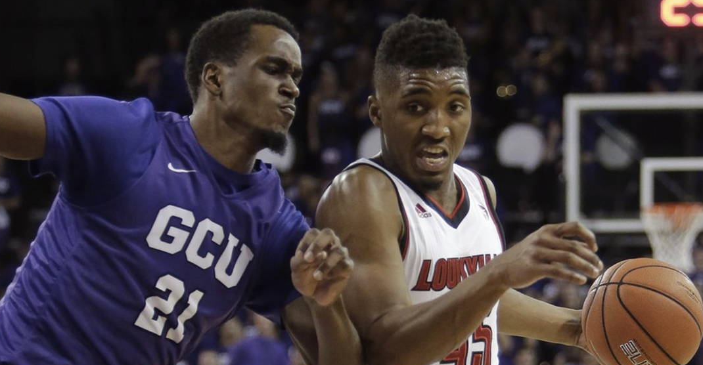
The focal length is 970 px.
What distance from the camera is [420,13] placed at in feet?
49.0

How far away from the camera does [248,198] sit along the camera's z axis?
11.3 feet

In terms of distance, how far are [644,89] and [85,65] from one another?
8945 millimetres

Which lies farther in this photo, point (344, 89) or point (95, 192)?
point (344, 89)

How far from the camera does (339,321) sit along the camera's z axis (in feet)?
10.5

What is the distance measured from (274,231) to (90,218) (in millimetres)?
684

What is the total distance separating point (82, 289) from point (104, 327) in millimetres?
143

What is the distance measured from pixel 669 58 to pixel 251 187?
35.8ft

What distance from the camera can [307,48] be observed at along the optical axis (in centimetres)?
1486

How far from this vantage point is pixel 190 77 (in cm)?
366

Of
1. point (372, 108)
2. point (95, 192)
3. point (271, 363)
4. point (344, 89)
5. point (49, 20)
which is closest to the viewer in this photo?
point (95, 192)

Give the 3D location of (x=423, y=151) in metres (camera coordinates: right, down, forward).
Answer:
(0.26, -0.11, 3.51)

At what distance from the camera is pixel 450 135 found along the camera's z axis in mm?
3495

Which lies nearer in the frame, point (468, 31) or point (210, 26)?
point (210, 26)

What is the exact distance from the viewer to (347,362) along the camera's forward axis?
3257mm

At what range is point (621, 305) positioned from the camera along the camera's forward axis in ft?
11.5

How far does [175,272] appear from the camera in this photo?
3.21 meters

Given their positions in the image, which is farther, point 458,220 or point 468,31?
point 468,31

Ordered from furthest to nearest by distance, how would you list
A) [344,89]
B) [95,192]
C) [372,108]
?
[344,89]
[372,108]
[95,192]

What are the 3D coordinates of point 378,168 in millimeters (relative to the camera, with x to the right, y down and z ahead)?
(101, -52, 3584)

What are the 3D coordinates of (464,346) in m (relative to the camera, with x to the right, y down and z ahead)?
(0.40, 0.59, 3.46)

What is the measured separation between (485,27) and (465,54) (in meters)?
11.0

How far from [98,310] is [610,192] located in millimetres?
8244
